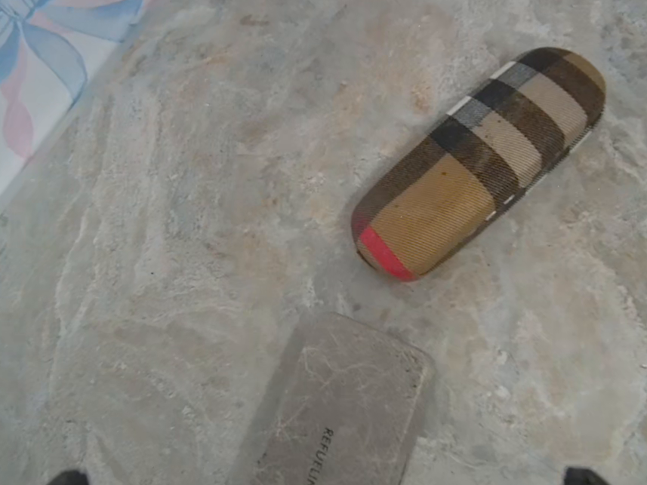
Pixel 616,281 and pixel 583,49: which is further from the camera?
pixel 583,49

Between pixel 239,474 and the flat marble-patterned case at 321,470, which is at greater depth?
pixel 239,474

pixel 333,47 or pixel 345,222 nearer to camera
pixel 345,222

What's the depth of pixel 35,127 in this frame? (Unit: inches) Say it as you would aloud.
nineteen inches

i need the depth for pixel 257,458
(Unit: inches) Say it as you would aloud.
twelve inches

In the actual world, the flat marble-patterned case at 321,470 is how far from pixel 583,49? (Unit: inches) Say it as you would aloud.
eleven inches

